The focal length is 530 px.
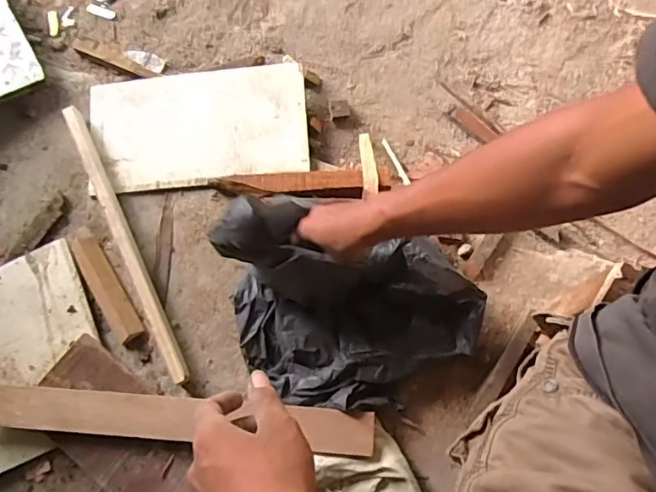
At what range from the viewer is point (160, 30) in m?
0.930

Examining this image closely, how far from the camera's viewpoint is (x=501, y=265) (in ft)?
2.396

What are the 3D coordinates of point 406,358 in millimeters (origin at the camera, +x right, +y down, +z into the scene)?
(97, 139, 660)

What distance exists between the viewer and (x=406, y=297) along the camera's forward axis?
0.688 m

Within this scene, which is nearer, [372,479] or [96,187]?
[372,479]

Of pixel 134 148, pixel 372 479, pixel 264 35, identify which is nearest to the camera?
pixel 372 479

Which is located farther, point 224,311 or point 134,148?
point 134,148

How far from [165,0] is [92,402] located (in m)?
0.689

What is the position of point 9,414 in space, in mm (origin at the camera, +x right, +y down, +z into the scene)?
(-399, 211, 669)

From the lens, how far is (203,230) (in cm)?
77.7

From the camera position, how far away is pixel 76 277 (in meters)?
0.756

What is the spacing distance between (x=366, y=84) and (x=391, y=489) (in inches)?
23.92

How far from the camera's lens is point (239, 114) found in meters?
0.827

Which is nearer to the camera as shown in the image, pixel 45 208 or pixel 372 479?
pixel 372 479

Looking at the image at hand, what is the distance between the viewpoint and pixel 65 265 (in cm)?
76.0

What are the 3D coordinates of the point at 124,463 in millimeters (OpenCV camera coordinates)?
(-253, 271, 665)

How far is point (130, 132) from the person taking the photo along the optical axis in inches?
32.49

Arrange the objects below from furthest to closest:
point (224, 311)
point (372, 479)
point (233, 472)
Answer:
point (224, 311), point (372, 479), point (233, 472)

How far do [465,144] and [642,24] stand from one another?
1.207ft

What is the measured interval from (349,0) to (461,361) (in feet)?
2.101

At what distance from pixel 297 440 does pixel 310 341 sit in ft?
1.222

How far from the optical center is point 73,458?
2.194 feet

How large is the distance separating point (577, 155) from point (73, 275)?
67.0 centimetres
